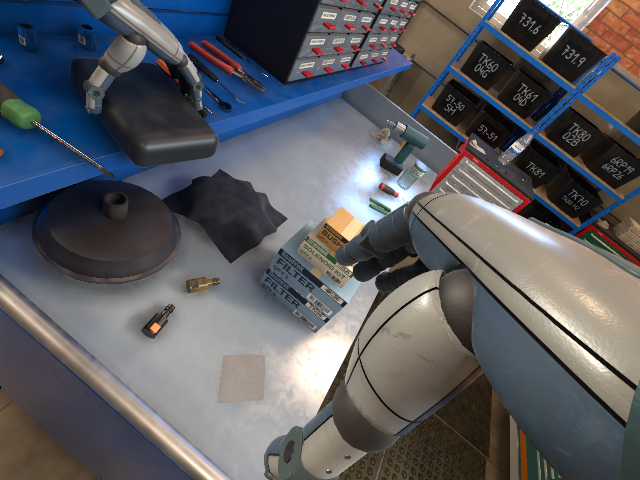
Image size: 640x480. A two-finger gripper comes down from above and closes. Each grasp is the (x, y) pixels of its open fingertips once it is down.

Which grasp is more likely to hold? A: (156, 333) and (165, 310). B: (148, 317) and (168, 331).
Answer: B

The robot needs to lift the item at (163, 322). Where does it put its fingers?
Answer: [[150, 314], [171, 328]]

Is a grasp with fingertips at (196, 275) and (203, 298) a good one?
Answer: Yes

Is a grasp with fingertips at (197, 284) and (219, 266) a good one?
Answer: No

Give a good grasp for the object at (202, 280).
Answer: [[198, 275], [202, 299]]

